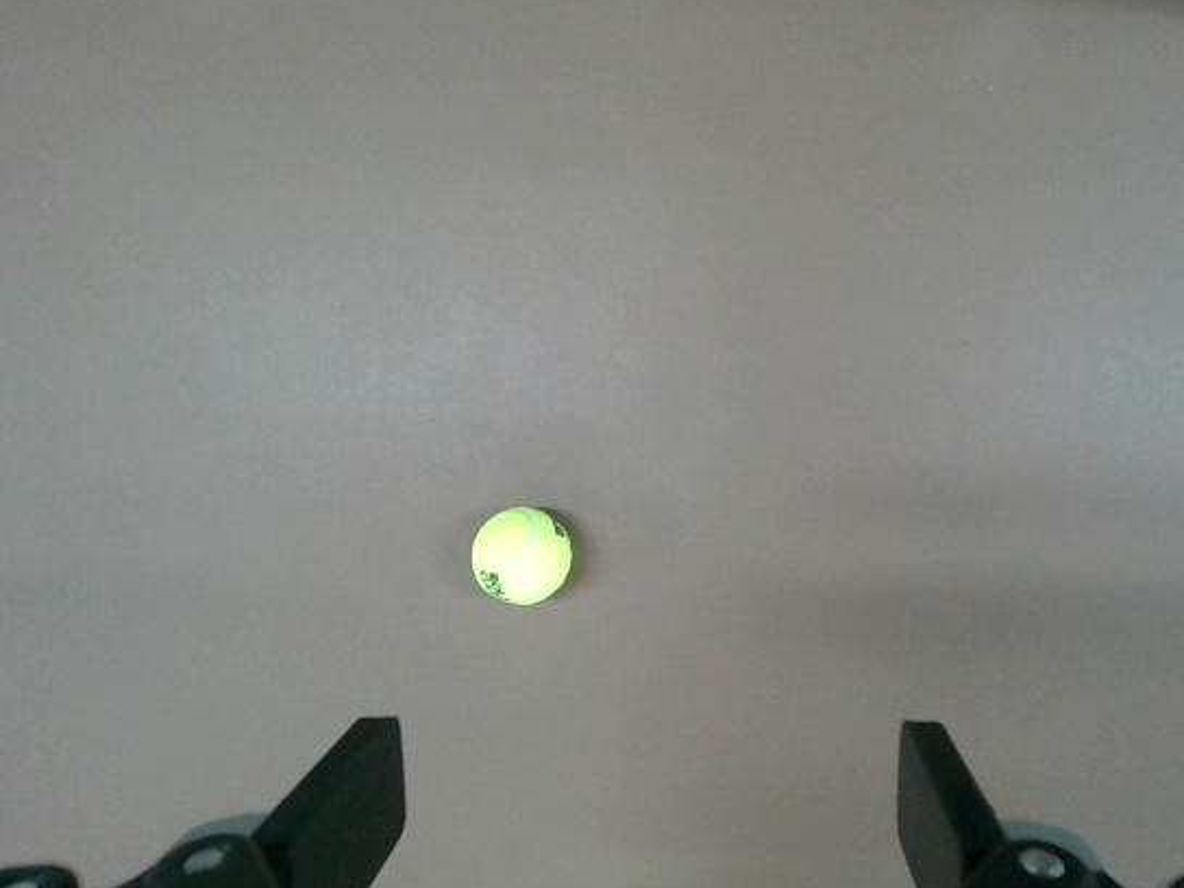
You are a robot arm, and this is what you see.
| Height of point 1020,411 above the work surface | 0 centimetres |
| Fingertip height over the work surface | 46 centimetres |
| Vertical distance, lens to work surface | 63 centimetres |
